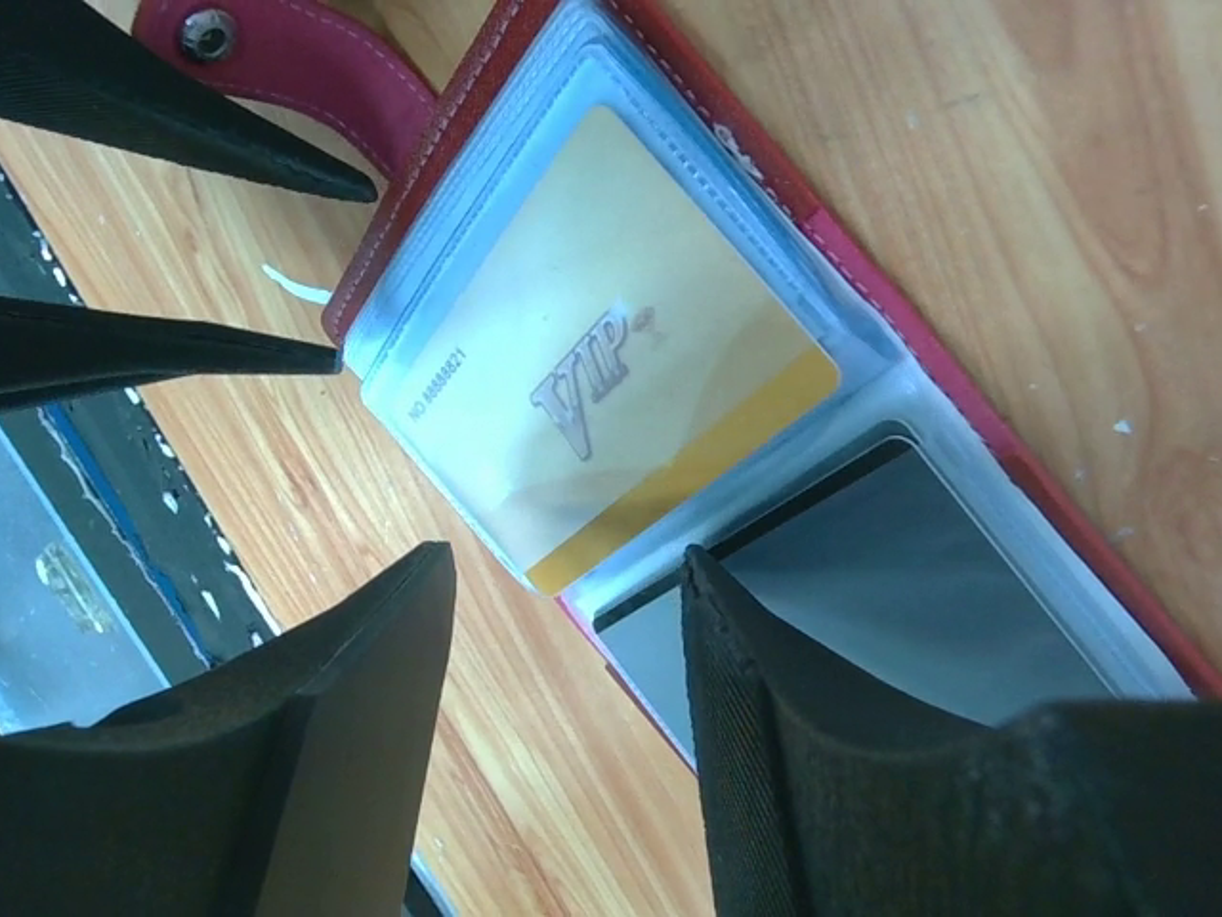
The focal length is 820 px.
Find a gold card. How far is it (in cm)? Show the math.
Location: (619, 363)
Endpoints: (489, 252), (696, 490)
Size in the image = √((696 - 489)² + (490 - 252)²) = 315 px
Physical size ≈ 5.4 cm
Distance = focal length · physical size / size in the image = 820 · 5.4 / 315 = 14.1 cm
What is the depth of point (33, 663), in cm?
48.5
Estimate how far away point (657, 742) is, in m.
0.195
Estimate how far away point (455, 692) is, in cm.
23.8
